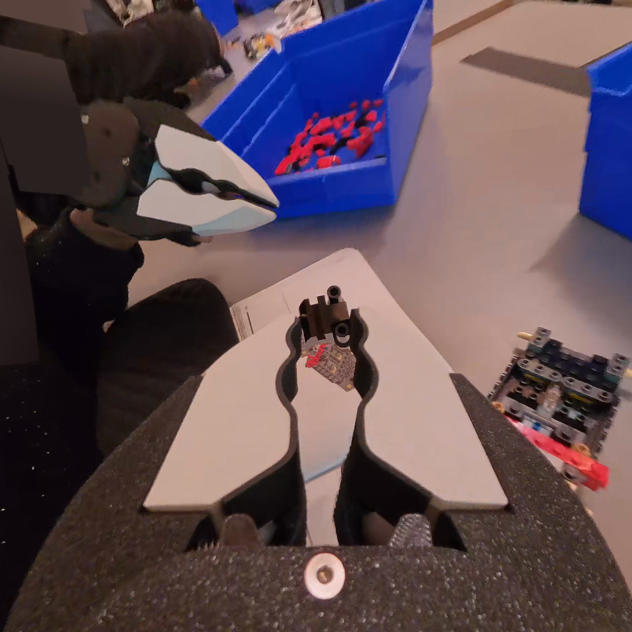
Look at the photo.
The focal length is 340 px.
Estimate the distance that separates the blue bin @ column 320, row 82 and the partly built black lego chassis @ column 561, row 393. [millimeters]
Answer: 530
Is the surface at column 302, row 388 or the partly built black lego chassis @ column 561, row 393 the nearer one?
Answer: partly built black lego chassis @ column 561, row 393
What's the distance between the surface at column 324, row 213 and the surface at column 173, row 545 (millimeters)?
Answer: 353
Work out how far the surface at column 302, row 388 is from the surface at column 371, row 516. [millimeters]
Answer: 98
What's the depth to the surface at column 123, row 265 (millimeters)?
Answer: 334
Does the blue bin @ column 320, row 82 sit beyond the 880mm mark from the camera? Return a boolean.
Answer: False
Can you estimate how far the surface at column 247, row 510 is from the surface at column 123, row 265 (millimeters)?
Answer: 328
